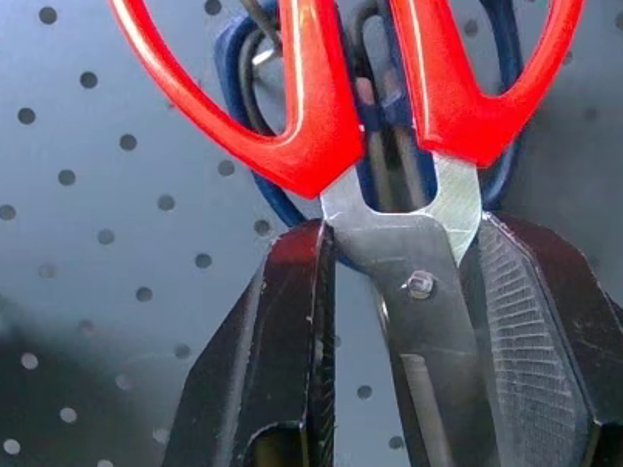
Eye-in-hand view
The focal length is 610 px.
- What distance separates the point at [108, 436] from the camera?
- Somewhere near 25.2 centimeters.
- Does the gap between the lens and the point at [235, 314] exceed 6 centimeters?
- yes
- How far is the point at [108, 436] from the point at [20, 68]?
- Straight line: 14.5 centimeters.
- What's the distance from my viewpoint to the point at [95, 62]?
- Its depth is about 22.0 centimeters.
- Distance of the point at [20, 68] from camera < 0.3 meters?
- yes
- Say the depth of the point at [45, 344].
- It's roughly 24.4 centimeters from the lens.
